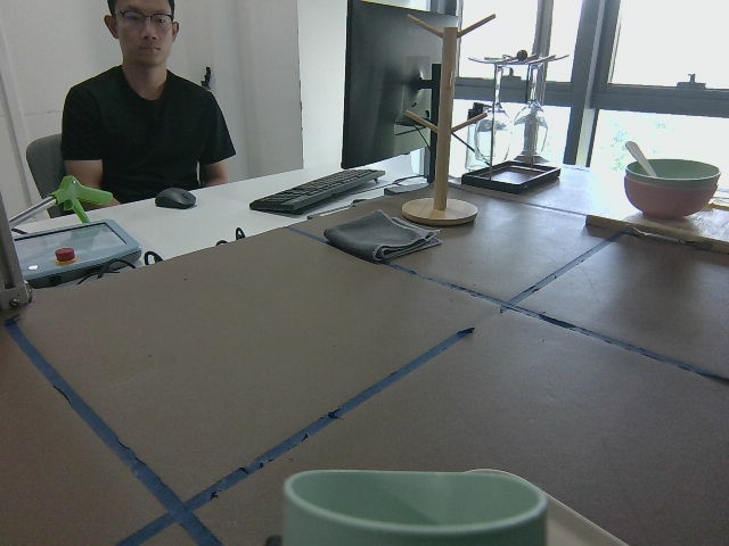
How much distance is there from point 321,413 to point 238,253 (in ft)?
1.24

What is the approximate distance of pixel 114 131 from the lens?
153.1cm

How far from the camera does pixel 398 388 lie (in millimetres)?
440

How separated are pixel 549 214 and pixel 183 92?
4.073 feet

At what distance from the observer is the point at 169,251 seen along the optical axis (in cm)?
101.4

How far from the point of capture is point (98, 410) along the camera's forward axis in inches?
16.29

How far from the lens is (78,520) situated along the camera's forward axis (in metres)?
0.32

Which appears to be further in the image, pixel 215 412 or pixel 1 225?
pixel 1 225

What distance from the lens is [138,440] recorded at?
1.249 feet

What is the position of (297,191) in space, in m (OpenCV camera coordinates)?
(-0.172, -0.217, 1.358)

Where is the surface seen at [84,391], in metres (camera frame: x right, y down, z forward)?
(-0.231, 0.095, 0.436)

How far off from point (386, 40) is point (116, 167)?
0.94 m

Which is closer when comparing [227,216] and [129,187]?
[227,216]

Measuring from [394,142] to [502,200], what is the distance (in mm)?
337

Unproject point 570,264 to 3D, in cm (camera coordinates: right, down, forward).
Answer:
(27.1, -1.6, 70.0)

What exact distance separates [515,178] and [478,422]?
81.9cm

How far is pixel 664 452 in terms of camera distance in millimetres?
370

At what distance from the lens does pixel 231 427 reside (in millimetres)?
396

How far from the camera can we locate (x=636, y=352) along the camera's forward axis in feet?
1.62

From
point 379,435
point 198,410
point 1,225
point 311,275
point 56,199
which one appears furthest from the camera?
point 56,199

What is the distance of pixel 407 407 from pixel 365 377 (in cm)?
5.3

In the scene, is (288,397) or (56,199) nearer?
(288,397)

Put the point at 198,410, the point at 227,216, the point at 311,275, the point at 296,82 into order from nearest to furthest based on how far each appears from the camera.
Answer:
the point at 198,410
the point at 311,275
the point at 227,216
the point at 296,82
